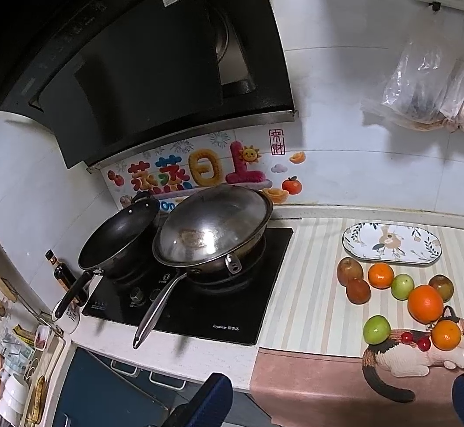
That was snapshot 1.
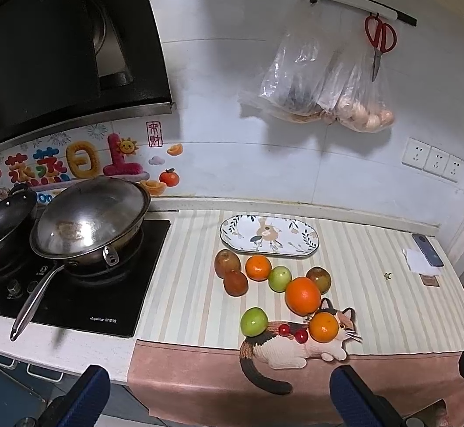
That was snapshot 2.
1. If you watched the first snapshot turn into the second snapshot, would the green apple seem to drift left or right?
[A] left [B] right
[A] left
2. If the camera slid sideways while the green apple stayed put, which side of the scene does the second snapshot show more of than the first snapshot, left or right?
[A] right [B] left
[A] right
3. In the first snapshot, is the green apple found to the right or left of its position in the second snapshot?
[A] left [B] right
[B] right
